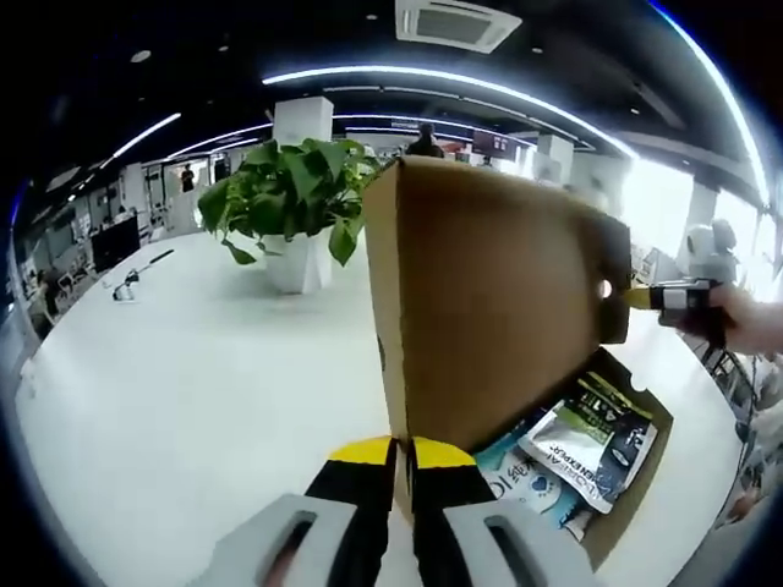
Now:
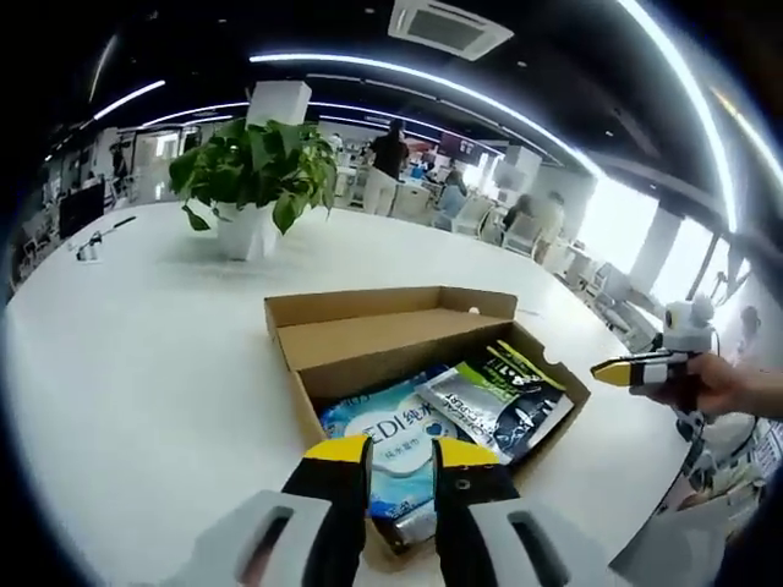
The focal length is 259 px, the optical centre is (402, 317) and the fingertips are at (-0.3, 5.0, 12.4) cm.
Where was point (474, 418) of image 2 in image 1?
[577, 467]
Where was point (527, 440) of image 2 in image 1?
[624, 482]
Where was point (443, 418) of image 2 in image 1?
[547, 471]
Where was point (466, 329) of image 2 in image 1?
[558, 362]
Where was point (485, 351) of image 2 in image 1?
[577, 386]
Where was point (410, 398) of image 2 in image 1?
[513, 452]
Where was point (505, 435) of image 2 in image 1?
[606, 481]
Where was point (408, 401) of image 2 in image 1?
[511, 457]
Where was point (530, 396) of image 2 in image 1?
[622, 431]
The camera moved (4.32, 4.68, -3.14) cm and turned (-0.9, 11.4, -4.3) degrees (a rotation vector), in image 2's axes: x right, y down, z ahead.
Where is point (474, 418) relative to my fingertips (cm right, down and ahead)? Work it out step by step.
Match in image 1: (577, 467)
Lens distortion: too large to triangulate
Depth ≈ 22.1 cm
Right of the camera ≈ 6.7 cm
Down from the camera ≈ 9.4 cm
From the fingertips = (right, down, depth) - fingertips = (6.7, 9.4, 22.1) - (-0.3, 5.0, 12.4) = (7.0, 4.4, 9.7) cm
Between the fingers? no
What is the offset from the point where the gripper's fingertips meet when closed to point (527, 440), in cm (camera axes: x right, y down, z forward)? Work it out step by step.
Match in image 1: (624, 482)
Lens distortion: too large to triangulate
Depth ≈ 20.2 cm
Right of the camera ≈ 11.7 cm
Down from the camera ≈ 11.6 cm
From the fingertips = (right, down, depth) - fingertips = (11.7, 11.6, 20.2) - (-0.3, 5.0, 12.4) = (12.0, 6.6, 7.8) cm
Between the fingers? no
